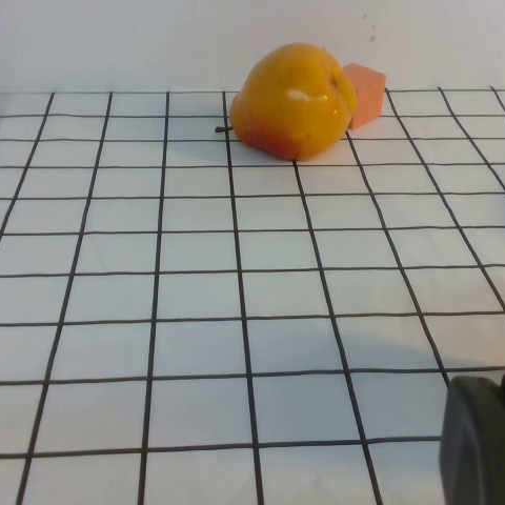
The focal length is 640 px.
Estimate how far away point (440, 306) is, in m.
0.366
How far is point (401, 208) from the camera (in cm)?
44.2
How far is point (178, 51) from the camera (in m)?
0.552
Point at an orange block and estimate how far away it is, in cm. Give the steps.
Location: (368, 81)
Opposite edges: (363, 66), (368, 121)
Apparent span = sqrt((368 - 363)**2 + (121 - 66)**2) = 55 px
Actual span ~ 4.4 cm
Distance = focal length * actual span / apparent span = 640 * 4.4 / 55 = 51.2 cm
